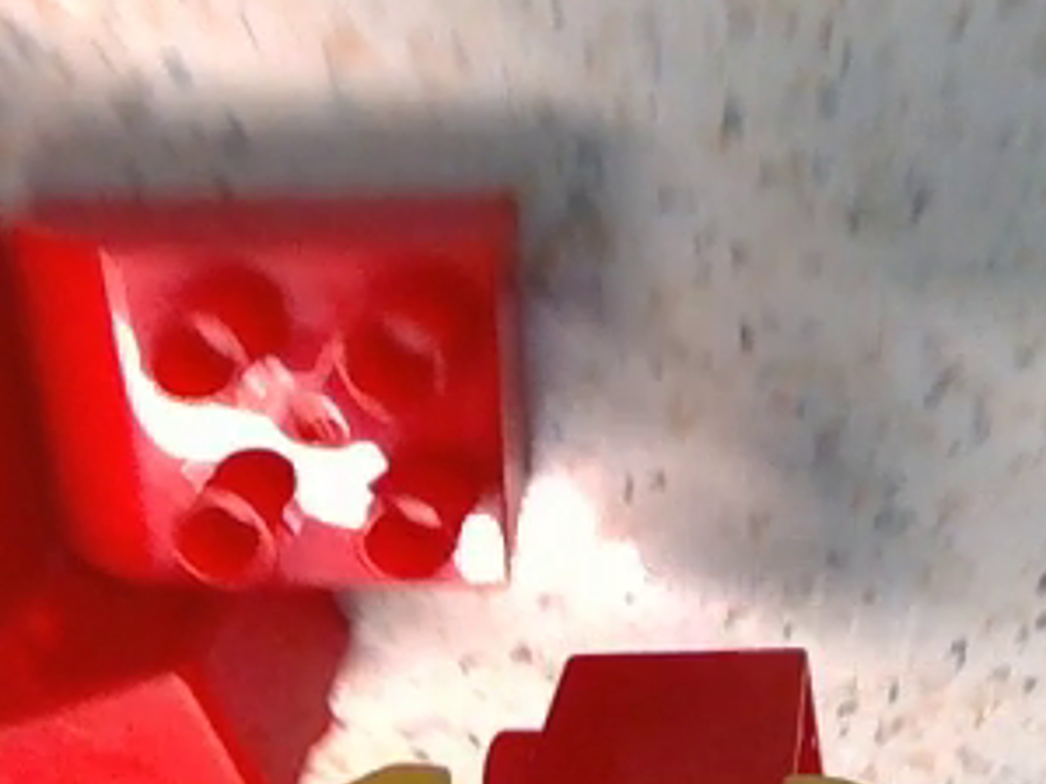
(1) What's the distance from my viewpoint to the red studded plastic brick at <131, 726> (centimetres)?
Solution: 11.6 cm
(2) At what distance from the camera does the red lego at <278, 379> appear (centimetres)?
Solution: 11.7 cm
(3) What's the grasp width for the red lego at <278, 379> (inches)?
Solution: 1.7 in
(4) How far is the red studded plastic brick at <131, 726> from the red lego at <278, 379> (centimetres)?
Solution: 3.2 cm
